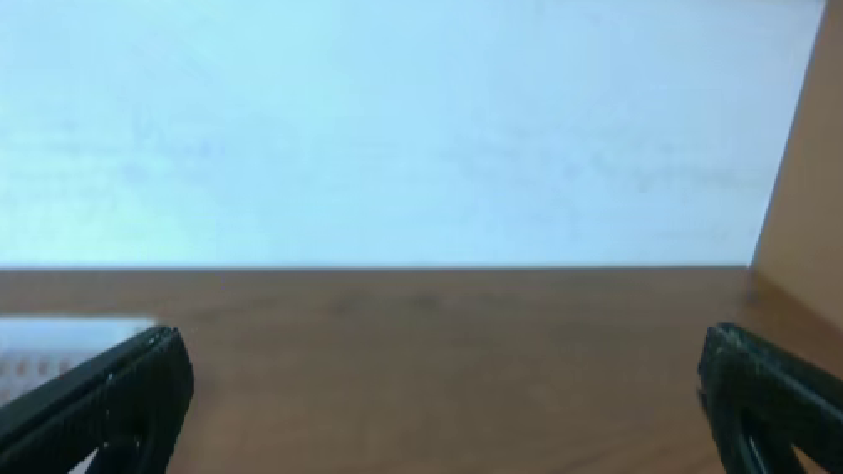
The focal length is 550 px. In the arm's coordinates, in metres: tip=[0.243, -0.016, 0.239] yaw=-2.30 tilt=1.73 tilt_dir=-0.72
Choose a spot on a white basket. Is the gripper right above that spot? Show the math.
White basket: at (0, 355)
Where the gripper would land: below the picture
Error right in the picture: about -0.287 m
Error up in the picture: about 0.229 m
Picture right, in the arm's axes = (cos(yaw), sin(yaw)) = (cos(-2.30), sin(-2.30)) = (-0.666, -0.746)
Picture up, in the arm's axes = (-sin(yaw), cos(yaw)) = (0.746, -0.666)
Move = error right * picture right + error up * picture up = -0.287 * (-0.666, -0.746) + 0.229 * (0.746, -0.666) = (0.362, 0.062) m
Goal = tip + move = (0.243, -0.016) + (0.362, 0.062) = (0.605, 0.046) m
Distance to move = sqrt(0.362^2 + 0.062^2) = 0.367 m
Lined up (within 0.02 m)? 0.367 >= 0.02, so no
